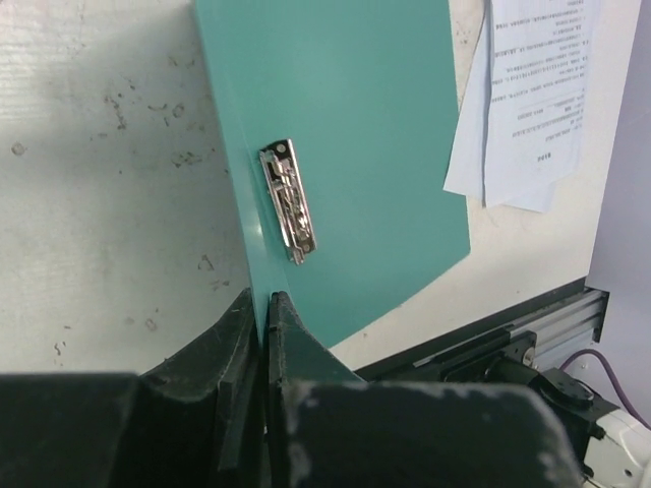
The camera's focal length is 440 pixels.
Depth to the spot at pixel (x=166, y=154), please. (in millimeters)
288 millimeters.

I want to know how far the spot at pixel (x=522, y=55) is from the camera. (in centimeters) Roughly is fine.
49 centimeters.

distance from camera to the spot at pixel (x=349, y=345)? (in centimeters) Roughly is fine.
44 centimeters.

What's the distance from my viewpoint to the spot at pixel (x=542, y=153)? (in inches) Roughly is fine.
22 inches.

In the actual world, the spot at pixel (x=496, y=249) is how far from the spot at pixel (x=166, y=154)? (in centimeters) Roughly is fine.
42 centimeters.

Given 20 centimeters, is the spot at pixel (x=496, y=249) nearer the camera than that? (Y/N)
N.

